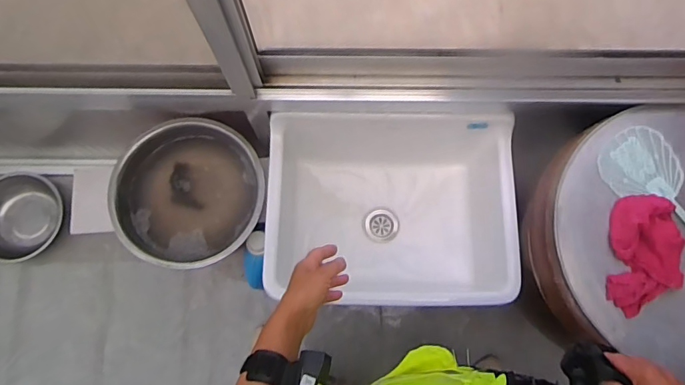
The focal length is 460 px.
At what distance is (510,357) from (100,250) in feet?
3.934

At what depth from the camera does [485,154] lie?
109.3cm

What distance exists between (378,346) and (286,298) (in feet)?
2.767

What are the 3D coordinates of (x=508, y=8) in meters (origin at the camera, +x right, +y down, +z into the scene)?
(0.586, -0.649, 1.630)

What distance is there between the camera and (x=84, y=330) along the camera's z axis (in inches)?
51.29

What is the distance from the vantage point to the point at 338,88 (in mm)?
888

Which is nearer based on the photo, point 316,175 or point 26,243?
point 316,175

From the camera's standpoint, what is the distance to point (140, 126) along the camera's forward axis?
47.16 inches

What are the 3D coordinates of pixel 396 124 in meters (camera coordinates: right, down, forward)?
(0.132, -0.165, 1.124)

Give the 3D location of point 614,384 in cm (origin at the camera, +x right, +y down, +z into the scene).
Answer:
(31.7, 22.4, 53.7)

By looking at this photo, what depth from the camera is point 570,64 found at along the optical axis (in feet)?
2.848

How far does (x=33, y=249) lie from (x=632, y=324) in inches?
55.21

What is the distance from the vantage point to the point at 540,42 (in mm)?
1599

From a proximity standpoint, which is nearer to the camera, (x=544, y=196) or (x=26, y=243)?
(x=544, y=196)

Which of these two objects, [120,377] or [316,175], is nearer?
[316,175]

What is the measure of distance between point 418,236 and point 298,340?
2.124 feet

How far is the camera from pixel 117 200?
992 millimetres

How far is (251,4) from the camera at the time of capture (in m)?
1.057

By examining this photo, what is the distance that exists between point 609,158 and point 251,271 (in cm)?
79.9

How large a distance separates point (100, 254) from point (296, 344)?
0.961 m

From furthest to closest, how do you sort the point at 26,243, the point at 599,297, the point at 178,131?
the point at 26,243
the point at 178,131
the point at 599,297

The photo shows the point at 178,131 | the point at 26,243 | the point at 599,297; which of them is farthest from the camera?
the point at 26,243

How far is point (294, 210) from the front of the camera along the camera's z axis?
110.7 cm
